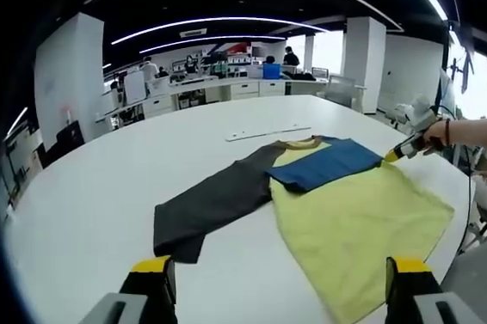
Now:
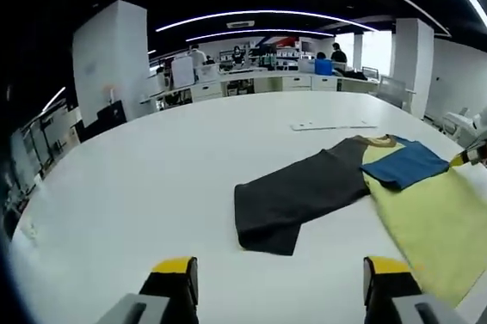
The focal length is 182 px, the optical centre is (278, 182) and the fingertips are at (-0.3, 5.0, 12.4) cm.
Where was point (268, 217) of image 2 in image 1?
[178, 230]
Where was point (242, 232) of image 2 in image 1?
[157, 247]
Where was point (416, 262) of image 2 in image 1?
[312, 268]
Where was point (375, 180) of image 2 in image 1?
[280, 185]
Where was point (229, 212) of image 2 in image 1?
[152, 229]
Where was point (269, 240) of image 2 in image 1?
[179, 251]
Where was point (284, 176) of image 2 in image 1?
[196, 192]
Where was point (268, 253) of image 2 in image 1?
[179, 262]
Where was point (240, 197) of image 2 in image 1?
[158, 215]
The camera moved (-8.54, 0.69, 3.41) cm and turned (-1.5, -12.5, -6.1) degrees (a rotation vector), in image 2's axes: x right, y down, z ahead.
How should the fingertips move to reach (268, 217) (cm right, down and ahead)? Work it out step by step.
Match in image 1: (178, 230)
Lens distortion: too large to triangulate
Depth ≈ 23.1 cm
Right of the camera = (x - centre x) * depth / focal length = (268 - 278) * 23.1 / 182 = -1.3 cm
Down from the camera = (y - centre y) * depth / focal length = (217 - 182) * 23.1 / 182 = 4.4 cm
From the fingertips = (right, down, depth) - fingertips = (-1.3, 4.4, 23.1) - (-0.3, 5.0, 12.4) = (-1.0, -0.6, 10.7) cm
Between the fingers? no
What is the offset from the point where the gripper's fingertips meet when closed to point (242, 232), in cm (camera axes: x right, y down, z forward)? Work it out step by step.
Match in image 1: (157, 247)
Lens distortion: too large to triangulate
Depth ≈ 20.6 cm
Right of the camera ≈ -4.2 cm
Down from the camera ≈ 5.9 cm
From the fingertips = (right, down, depth) - fingertips = (-4.2, 5.9, 20.6) - (-0.3, 5.0, 12.4) = (-3.9, 0.9, 8.2) cm
Between the fingers? no
